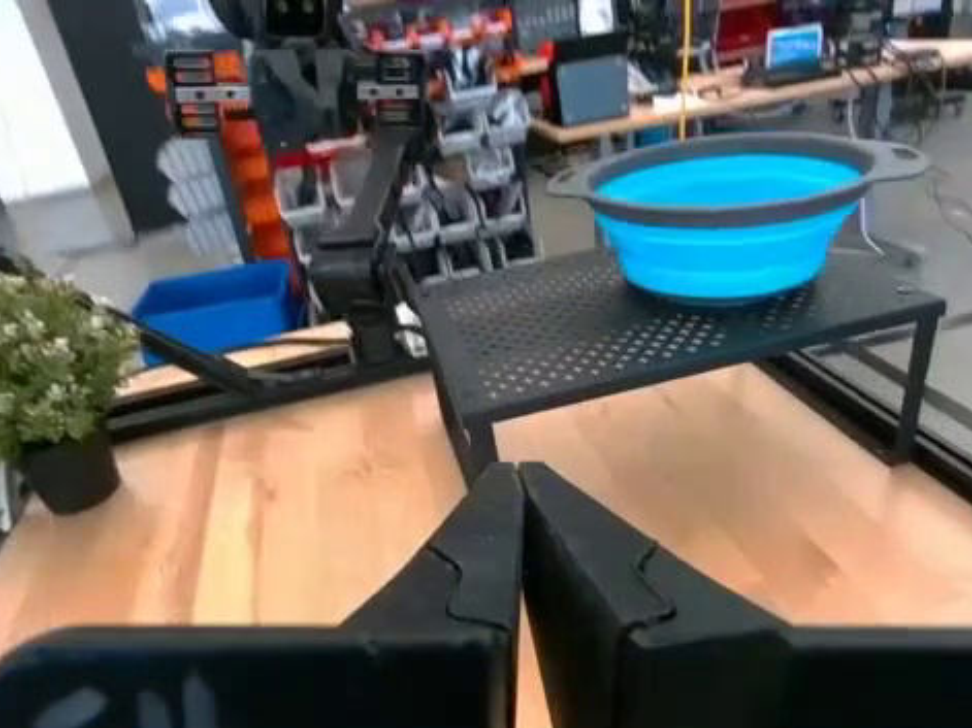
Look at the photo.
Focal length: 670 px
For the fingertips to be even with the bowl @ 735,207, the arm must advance 30 centimetres.
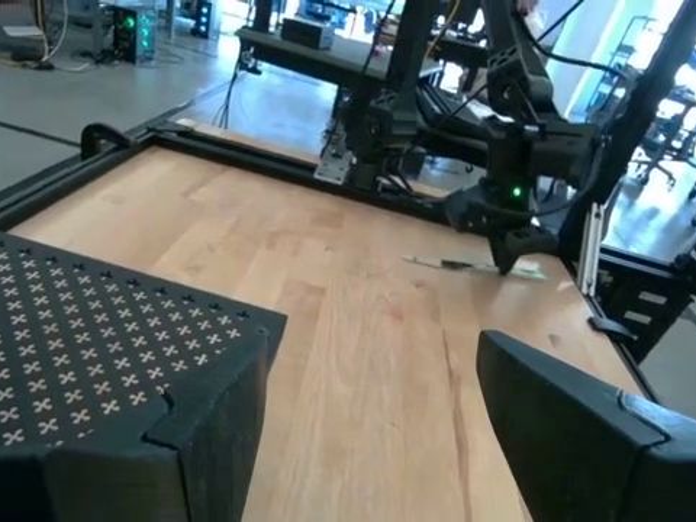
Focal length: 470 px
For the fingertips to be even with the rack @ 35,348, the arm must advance 9 centimetres.
